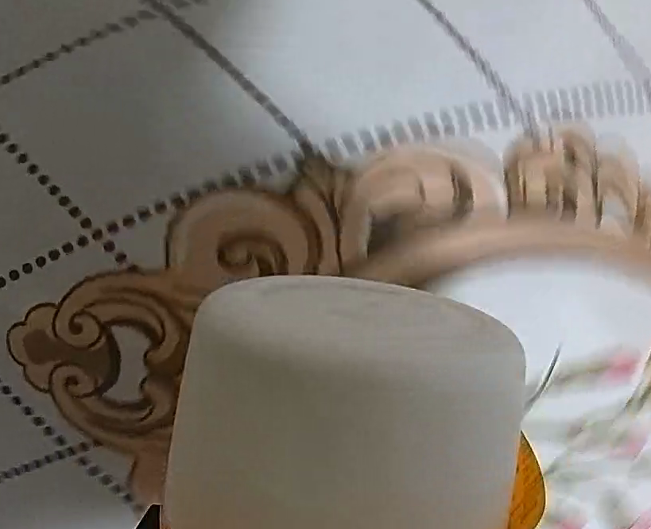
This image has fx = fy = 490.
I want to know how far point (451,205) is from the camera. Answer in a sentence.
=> That's 12.0 centimeters.
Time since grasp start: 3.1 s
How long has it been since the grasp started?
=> It has been 3.1 s since the grasp started.
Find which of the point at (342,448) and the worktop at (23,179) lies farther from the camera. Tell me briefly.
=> The worktop, I'd say.
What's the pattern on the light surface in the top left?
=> Crossing dotted lines
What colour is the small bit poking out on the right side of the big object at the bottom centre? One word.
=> Orange
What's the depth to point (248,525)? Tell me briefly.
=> 6.6 centimeters.
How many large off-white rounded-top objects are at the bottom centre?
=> Just one
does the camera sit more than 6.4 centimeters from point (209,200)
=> yes
